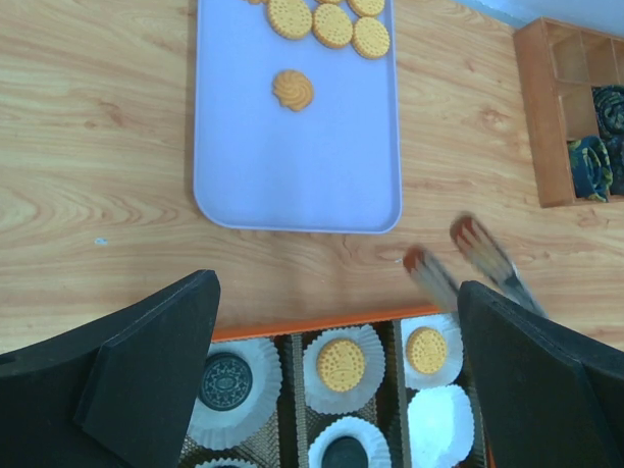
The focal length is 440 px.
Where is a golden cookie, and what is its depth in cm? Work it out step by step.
Position in the image: (342, 356)
Edges: (341, 340), (341, 392)
Size in pixels = 392 − 340 = 52 px
Physical size ≈ 4.8 cm
Distance from the camera = focal length × physical size / size in pixels = 440 × 4.8 / 52 = 40.6 cm
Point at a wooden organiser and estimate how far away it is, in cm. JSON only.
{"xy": [575, 59], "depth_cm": 64.8}
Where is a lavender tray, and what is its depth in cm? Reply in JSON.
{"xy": [297, 171], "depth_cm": 43.4}
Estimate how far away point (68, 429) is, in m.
0.068
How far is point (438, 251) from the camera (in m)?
0.515
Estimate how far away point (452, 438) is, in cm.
47.6
